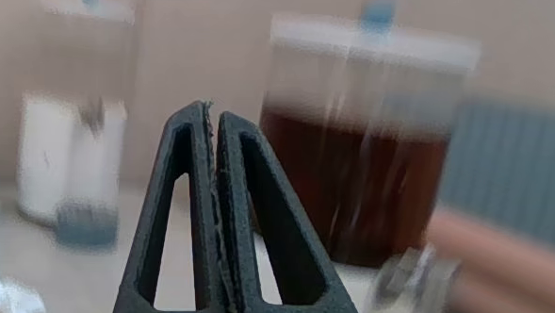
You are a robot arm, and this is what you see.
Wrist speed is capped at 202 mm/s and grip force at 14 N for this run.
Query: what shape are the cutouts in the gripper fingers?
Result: They're tall, narrow, roughly triangular openings.
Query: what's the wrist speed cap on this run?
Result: The wrist speed cap is 202 mm/s.
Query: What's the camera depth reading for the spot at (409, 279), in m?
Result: 0.55 m
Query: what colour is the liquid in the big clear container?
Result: dark reddish brown
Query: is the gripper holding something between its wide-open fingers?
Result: no, the fingers are closed together
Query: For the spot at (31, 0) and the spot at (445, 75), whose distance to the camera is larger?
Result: The spot at (31, 0)
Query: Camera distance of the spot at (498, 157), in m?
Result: 1.54 m
